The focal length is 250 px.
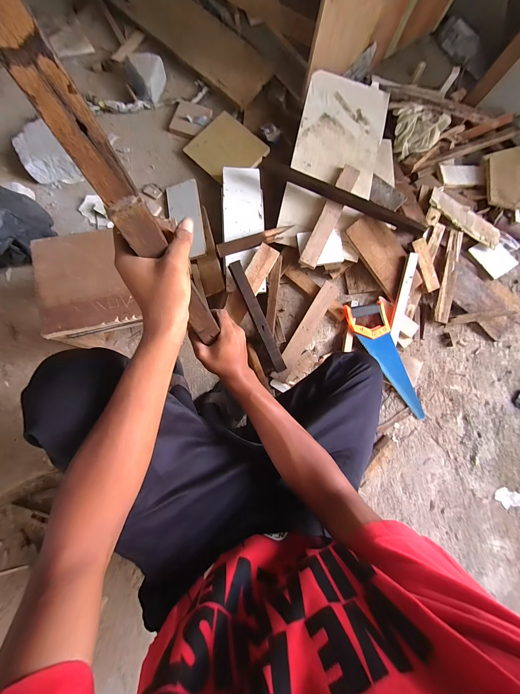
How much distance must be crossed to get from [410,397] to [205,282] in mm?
750

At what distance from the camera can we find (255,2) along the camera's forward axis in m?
0.896

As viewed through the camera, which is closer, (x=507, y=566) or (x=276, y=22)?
(x=507, y=566)

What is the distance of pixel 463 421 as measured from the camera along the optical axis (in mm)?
850

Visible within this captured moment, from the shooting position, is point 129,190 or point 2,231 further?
point 2,231

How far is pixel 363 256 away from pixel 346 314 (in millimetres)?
185

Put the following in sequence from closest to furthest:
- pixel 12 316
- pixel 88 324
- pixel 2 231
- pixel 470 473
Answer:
1. pixel 88 324
2. pixel 2 231
3. pixel 12 316
4. pixel 470 473

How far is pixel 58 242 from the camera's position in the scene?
0.562 m

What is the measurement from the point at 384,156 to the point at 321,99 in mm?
270

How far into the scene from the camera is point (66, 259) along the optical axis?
561mm

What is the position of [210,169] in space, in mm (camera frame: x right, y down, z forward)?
(-163, -591, 842)

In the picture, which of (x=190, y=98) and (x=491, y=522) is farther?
(x=190, y=98)

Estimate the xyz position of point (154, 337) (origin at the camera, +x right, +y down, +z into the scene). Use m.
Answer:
(-0.112, -0.011, 0.270)

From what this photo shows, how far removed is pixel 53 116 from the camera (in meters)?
0.181

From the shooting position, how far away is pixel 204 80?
0.910m

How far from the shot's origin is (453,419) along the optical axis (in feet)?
2.788

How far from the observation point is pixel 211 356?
0.411 m

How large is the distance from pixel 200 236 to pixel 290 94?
0.658m

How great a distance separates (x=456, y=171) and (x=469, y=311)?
1.656ft

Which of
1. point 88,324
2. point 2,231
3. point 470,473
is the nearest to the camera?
point 88,324

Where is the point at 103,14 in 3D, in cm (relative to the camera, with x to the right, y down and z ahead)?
(-57.2, -121.5, 92.7)

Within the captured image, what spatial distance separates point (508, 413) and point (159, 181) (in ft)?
4.595

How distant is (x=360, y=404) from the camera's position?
1.763 ft
